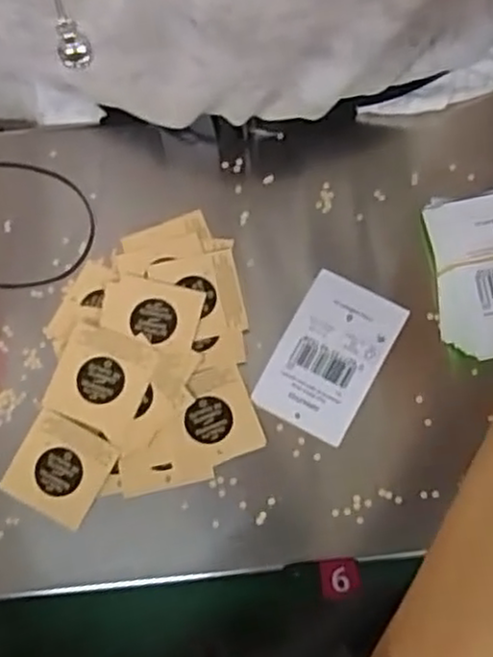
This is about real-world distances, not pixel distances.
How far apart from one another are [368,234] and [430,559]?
0.923 feet

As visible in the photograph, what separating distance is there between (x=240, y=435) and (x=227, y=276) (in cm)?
8.0

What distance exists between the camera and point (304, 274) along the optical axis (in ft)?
1.49

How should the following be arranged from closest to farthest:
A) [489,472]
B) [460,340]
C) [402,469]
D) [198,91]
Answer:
[489,472] → [198,91] → [460,340] → [402,469]

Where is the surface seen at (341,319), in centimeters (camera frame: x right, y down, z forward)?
(4.7, -0.4, 34.5)

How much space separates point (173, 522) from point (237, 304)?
0.22m

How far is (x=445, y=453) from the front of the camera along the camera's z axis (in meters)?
0.46

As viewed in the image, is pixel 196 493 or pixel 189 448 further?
pixel 196 493

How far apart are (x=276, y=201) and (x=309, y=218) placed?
0.088 feet

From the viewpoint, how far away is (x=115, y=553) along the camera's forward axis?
49.5cm

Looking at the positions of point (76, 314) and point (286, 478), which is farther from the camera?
point (286, 478)

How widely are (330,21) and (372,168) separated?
0.22 m

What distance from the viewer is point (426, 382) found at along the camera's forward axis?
1.588ft

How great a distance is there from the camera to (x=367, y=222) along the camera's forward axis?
439 mm

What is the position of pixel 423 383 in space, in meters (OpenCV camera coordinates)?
(0.125, 0.039, 0.485)

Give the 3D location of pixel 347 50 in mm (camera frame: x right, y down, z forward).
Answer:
(33, -88, 230)

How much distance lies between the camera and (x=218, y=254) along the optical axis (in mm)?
359

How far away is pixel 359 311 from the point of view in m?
0.35

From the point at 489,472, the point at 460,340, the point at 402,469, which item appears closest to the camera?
the point at 489,472

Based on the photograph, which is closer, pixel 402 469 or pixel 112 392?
pixel 112 392

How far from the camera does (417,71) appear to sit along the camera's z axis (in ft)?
0.97

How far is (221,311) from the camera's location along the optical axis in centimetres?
35.0

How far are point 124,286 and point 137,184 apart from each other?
99 mm
